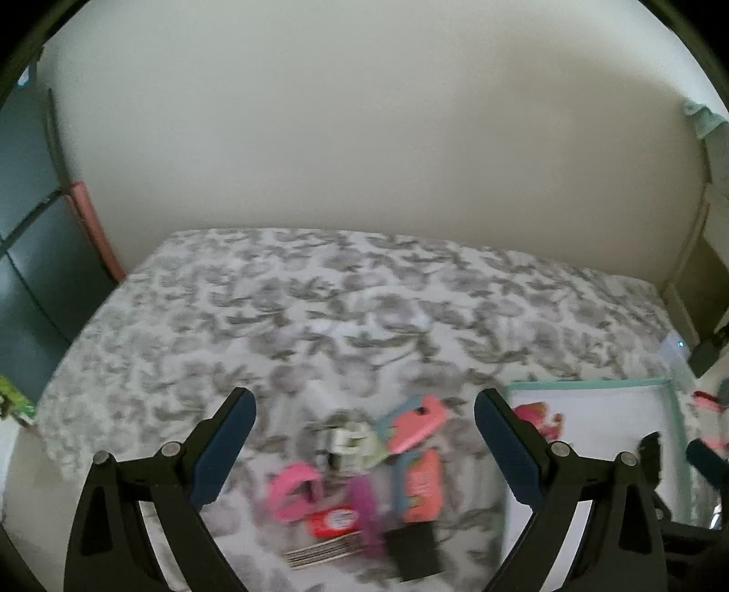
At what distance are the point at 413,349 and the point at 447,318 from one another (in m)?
0.063

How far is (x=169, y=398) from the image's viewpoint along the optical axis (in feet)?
1.025

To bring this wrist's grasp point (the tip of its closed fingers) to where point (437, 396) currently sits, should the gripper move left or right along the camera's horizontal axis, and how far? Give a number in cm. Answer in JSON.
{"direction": "right", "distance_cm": 8.1}

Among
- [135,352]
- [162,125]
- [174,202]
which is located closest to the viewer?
[135,352]

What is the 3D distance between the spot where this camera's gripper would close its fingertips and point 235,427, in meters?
0.063

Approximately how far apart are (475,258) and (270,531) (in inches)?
19.02

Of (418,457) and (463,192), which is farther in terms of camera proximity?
(463,192)

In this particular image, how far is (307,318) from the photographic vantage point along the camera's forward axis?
390mm

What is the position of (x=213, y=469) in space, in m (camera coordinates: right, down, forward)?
(-0.046, 0.048, 0.068)

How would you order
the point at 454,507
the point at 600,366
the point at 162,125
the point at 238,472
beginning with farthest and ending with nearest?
the point at 162,125 → the point at 600,366 → the point at 238,472 → the point at 454,507

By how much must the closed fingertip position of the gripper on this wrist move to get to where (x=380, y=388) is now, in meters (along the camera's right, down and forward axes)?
(0.019, 0.050, 0.176)

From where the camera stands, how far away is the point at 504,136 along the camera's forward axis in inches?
14.00

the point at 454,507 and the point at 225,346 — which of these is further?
the point at 225,346

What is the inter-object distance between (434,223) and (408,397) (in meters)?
0.351

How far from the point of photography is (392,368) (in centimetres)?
32.1

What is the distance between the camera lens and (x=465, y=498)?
0.210 m

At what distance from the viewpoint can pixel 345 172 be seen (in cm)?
49.3

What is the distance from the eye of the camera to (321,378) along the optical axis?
323 millimetres

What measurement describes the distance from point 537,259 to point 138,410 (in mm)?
705

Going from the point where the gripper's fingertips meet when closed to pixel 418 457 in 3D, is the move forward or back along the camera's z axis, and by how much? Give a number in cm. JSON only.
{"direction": "forward", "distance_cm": 9.9}

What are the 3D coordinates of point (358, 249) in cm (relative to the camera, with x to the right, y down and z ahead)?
(-0.9, -11.4, 49.5)

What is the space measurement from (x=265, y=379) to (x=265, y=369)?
0.052 feet

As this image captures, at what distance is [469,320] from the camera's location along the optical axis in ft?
1.138

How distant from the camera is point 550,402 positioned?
256 mm

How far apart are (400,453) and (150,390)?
0.366 meters

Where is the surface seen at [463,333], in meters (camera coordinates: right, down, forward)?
(0.129, 0.026, 0.344)

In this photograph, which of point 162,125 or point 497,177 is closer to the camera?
point 497,177
